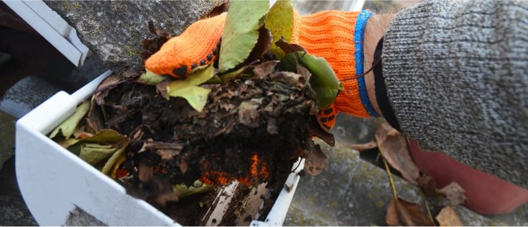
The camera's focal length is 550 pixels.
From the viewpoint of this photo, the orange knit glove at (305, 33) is 485 mm away.
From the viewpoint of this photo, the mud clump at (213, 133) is 399 mm away.
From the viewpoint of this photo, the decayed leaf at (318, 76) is 427 mm away.
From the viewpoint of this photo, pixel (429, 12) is 429 mm away.
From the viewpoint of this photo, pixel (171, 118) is 410 mm away.
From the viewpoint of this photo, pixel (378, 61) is 450 mm away.
